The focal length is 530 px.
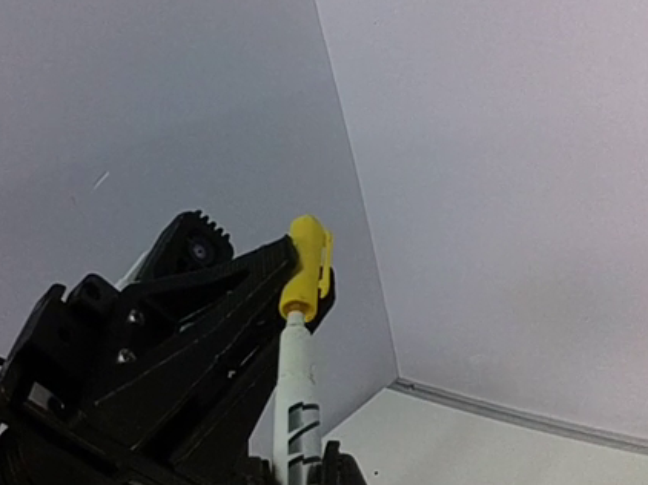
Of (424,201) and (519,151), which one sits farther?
(424,201)

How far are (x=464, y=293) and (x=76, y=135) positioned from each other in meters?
0.544

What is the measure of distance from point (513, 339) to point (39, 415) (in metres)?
0.654

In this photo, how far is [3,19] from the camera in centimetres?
43.8

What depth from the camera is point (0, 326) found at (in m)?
0.476

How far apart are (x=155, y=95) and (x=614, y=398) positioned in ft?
2.237

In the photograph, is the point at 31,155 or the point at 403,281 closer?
the point at 31,155

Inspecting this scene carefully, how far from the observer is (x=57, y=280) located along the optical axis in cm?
51.7

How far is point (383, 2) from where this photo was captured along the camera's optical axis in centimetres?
64.3

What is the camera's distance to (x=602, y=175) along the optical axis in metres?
0.523

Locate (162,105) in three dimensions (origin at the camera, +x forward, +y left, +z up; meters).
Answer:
(0.579, 0.187, 0.159)

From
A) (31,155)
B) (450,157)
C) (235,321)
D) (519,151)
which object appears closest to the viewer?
(235,321)

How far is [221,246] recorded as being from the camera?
0.274 m

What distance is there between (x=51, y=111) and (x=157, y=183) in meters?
0.150

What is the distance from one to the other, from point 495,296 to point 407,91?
0.983ft

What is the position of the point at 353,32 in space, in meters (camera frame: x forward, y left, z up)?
(0.697, -0.044, 0.291)

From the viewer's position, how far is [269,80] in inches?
26.86

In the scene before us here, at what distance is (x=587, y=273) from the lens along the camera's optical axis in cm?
57.7

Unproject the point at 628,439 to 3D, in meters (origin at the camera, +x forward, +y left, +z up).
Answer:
(0.584, -0.399, -0.261)

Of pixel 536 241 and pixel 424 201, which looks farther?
pixel 424 201

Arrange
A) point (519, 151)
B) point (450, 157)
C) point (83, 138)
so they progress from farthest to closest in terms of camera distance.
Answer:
point (450, 157)
point (519, 151)
point (83, 138)

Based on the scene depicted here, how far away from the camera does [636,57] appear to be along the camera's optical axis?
1.466 ft

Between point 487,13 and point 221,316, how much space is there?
0.531 m
